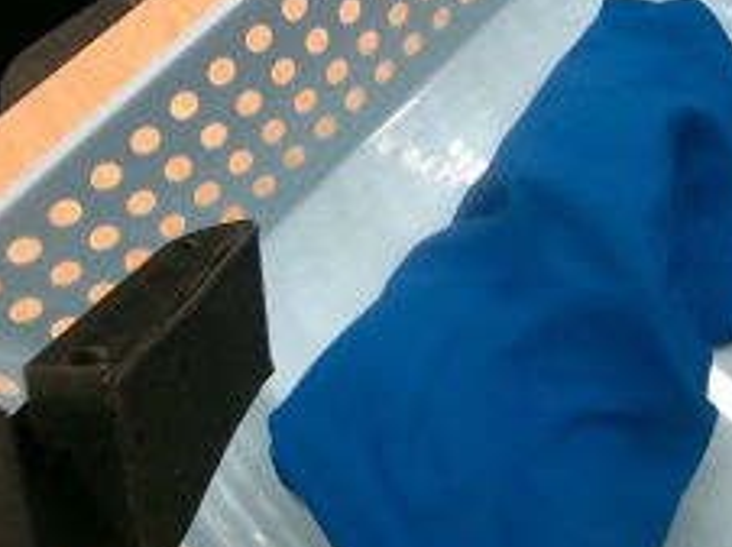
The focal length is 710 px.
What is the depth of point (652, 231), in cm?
16.4
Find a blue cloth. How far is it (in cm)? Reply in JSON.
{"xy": [493, 422], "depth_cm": 17.6}
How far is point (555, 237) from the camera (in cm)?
17.6
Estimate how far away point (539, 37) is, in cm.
27.7
